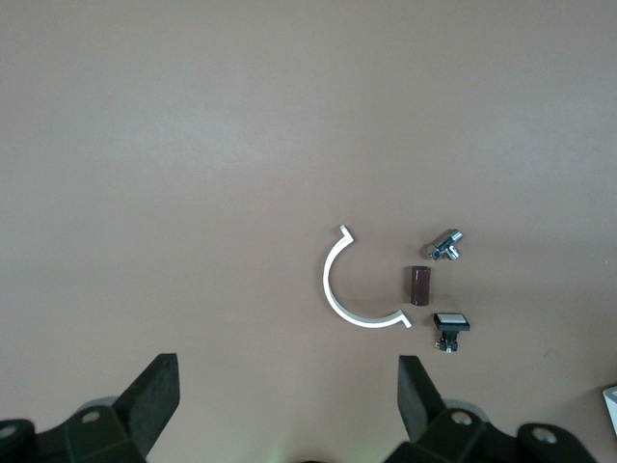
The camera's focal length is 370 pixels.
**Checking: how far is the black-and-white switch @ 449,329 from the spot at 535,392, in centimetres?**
21.0 centimetres.

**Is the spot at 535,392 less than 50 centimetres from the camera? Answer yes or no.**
No.

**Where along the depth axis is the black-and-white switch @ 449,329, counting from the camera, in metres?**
0.601 metres.

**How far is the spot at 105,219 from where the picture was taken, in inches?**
25.3 inches.

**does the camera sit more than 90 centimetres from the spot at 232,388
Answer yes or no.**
No.

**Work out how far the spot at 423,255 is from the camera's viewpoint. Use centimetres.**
61.9 centimetres.

